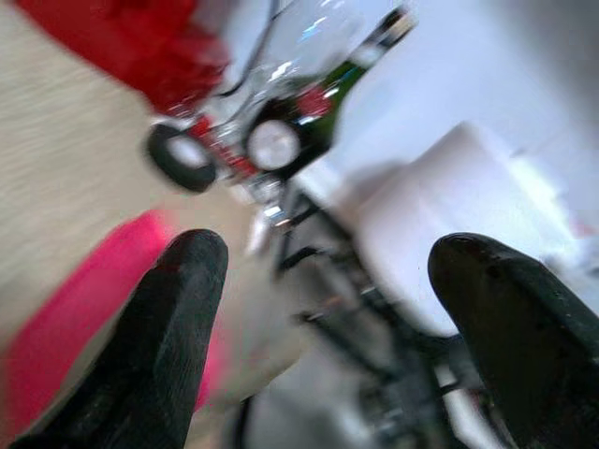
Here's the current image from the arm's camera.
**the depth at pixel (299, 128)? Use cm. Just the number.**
44.9

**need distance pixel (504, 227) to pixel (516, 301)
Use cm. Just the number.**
31.4

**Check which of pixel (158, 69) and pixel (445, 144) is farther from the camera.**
pixel (445, 144)

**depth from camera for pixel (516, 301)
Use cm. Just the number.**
6.9

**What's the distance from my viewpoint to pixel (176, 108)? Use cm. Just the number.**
40.2

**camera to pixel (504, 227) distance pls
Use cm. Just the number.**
34.6

